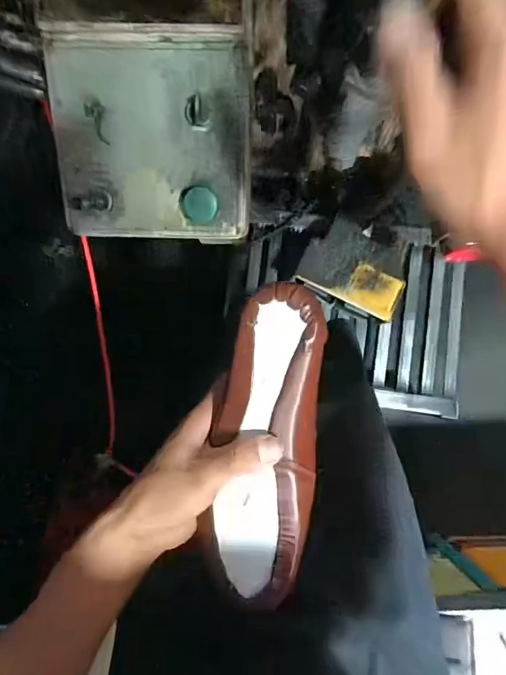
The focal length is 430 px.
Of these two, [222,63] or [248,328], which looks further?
[222,63]

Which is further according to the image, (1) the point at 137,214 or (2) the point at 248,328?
(1) the point at 137,214

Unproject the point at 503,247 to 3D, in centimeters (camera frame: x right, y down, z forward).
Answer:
(12.8, -4.6, 21.9)

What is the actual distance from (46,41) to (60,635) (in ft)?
1.903

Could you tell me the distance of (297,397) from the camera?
0.333m

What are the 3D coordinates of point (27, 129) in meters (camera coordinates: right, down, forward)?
(-0.464, -0.429, 0.882)

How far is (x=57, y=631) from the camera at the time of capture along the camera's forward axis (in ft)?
1.055

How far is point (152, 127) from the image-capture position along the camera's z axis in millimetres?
518

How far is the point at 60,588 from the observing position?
0.325m

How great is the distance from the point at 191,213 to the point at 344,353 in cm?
26.3

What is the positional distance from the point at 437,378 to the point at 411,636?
69.6 cm

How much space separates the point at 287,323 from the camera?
0.328m

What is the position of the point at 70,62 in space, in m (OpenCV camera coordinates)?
(-0.205, -0.310, 0.482)

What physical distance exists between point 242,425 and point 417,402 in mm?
802

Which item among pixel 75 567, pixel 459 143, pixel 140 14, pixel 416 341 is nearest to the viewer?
pixel 459 143

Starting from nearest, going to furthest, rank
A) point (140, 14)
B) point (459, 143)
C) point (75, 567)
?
point (459, 143)
point (75, 567)
point (140, 14)

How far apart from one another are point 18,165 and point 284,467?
0.881m

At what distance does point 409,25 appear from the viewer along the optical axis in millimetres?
213

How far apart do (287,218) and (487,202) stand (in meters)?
0.870

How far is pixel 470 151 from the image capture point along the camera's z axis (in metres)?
0.215

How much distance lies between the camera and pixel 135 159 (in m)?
0.532

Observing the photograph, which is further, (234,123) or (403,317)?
(403,317)

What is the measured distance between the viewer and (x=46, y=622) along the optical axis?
32.0 cm
